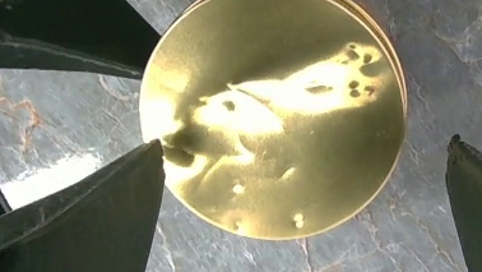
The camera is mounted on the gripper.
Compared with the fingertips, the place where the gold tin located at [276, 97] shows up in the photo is higher.
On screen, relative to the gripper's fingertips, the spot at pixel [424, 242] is lower.
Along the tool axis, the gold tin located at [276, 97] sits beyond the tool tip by 12 millimeters.
